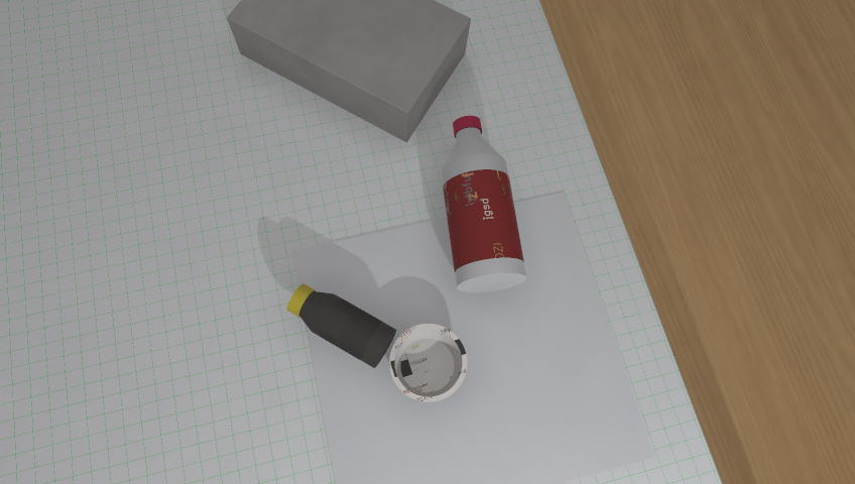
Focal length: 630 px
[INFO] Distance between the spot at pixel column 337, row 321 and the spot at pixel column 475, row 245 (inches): 6
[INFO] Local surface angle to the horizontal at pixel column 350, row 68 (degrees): 0
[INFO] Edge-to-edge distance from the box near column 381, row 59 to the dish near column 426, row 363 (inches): 8
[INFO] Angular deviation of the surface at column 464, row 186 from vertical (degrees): 59
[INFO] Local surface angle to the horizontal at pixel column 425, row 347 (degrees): 0
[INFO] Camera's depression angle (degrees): 71
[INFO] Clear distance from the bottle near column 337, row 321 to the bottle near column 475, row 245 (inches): 3
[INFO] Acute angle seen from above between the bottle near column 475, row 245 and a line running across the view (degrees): 83
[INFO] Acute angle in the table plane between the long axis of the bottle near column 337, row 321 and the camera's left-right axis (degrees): 29
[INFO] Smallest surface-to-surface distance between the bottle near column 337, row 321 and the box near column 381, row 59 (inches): 8
